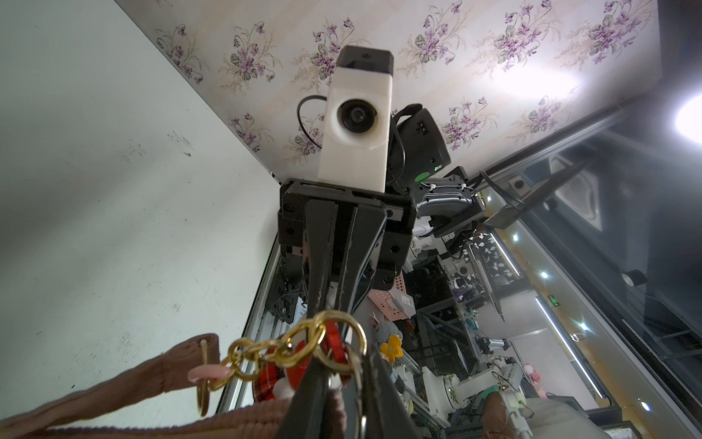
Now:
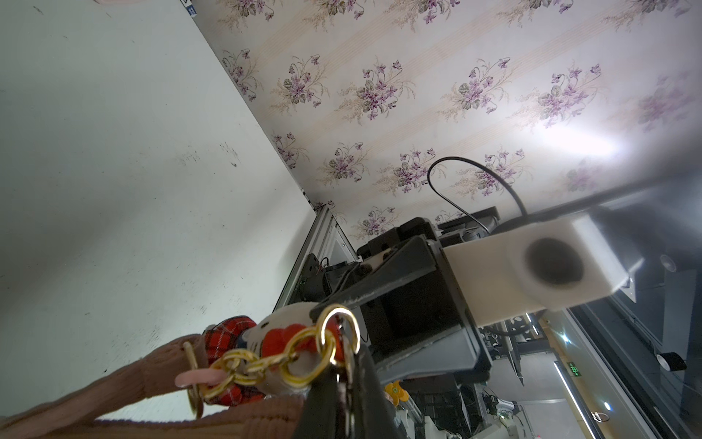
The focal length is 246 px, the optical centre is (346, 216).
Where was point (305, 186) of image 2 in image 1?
[274, 167]
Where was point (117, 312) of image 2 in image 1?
[76, 325]
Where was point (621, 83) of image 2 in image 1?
[571, 15]
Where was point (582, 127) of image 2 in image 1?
[539, 66]
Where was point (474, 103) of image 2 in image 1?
[432, 55]
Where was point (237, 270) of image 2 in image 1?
[210, 263]
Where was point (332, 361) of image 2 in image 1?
moved
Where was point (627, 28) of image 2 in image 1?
out of view
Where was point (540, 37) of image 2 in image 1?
out of view
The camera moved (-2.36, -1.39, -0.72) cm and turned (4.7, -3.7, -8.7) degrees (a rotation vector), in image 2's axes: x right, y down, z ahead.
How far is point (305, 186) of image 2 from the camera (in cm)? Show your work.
Same point in image 1: (274, 167)
Lens distortion: small
Corrected for the turn = (274, 167) rotated by (-4.7, 3.7, 8.7) degrees = (298, 179)
Parallax in x = 298 - 305 = -7 px, too small to triangulate
Estimated depth ≈ 79.5 cm
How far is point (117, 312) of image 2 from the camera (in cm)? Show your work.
Same point in image 1: (76, 325)
Lens distortion: small
Corrected for the turn = (76, 325) rotated by (-4.7, 3.7, 8.7) degrees = (87, 301)
Parallax in x = 87 - 117 = -30 px
Pixels from centre = 87 - 346 = -259 px
Depth = (focal length * move right - pixels from centre * move ahead) / parallax = (246 * (-2.36) - (-259) * (-0.72)) / (-30) = (-580.56 - 186.48) / (-30) = -767.04 / (-30) = 25.6 cm
